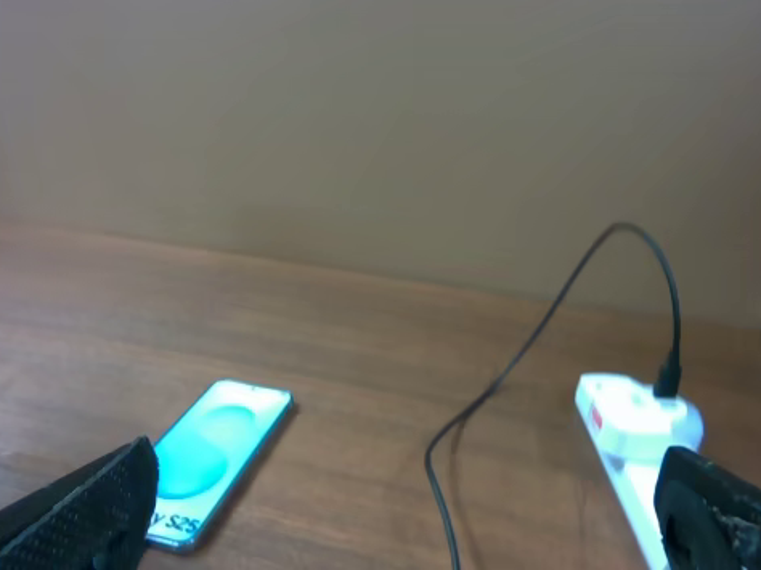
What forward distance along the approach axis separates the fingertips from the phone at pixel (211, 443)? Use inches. roughly 8.1 inches
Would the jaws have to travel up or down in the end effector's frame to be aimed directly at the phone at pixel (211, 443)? down
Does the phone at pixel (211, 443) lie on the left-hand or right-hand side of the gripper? left
